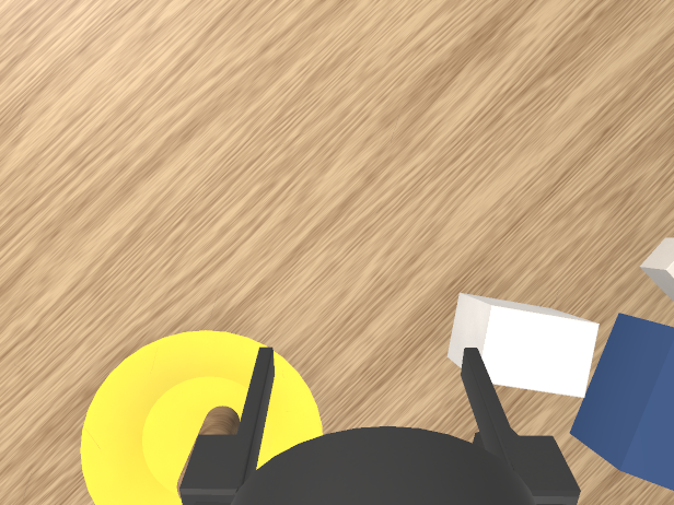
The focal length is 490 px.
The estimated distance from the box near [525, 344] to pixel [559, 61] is 0.193 m.
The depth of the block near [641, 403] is 0.292 m.
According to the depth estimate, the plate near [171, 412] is 0.310 m from the camera.
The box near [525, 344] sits 0.277 m from the camera.
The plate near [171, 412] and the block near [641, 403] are 0.290 m apart.
